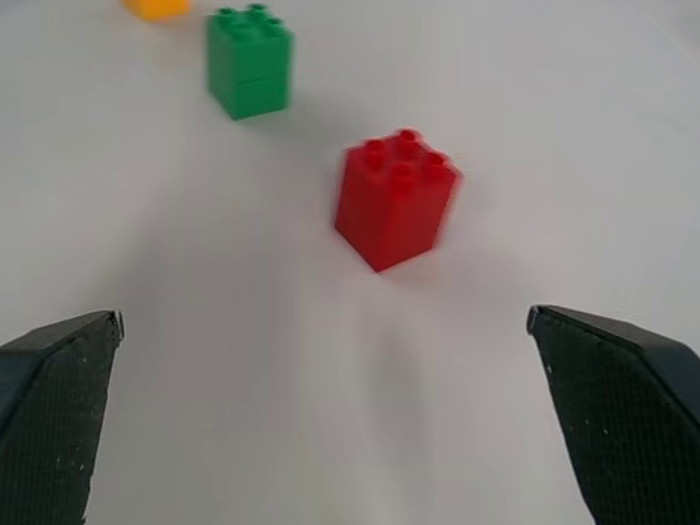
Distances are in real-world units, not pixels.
> If I drew a straight line from pixel (614, 506) to pixel (670, 447), how long would it be? A rough figure will do.
15 mm
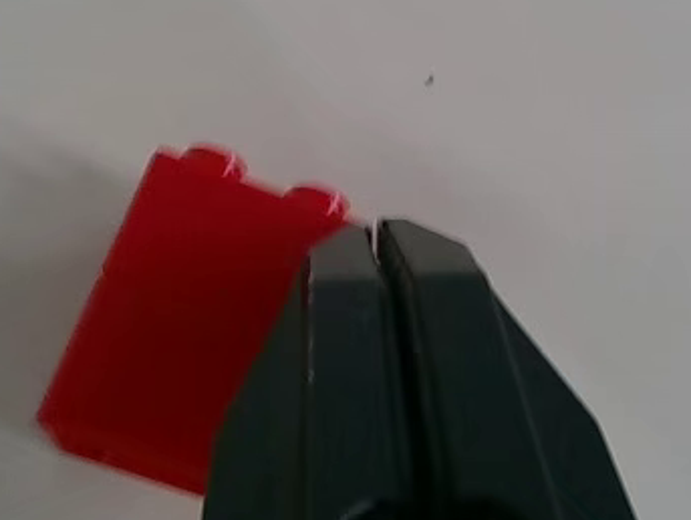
> If I drew a straight line from pixel (305, 210) to pixel (553, 387), how long would it be?
A: 30 mm
B: 48 mm
C: 120 mm
D: 75 mm
B
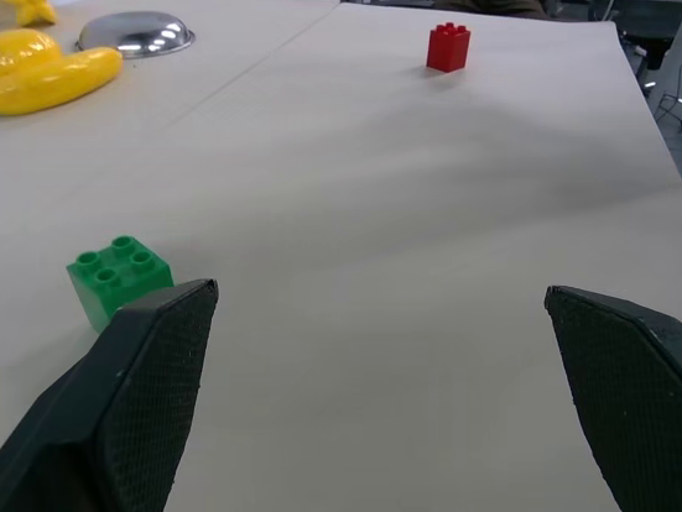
> If I drew a straight line from pixel (112, 390) to pixel (620, 90), how long would it be?
A: 118 mm
B: 569 mm
C: 54 mm
D: 260 mm
B
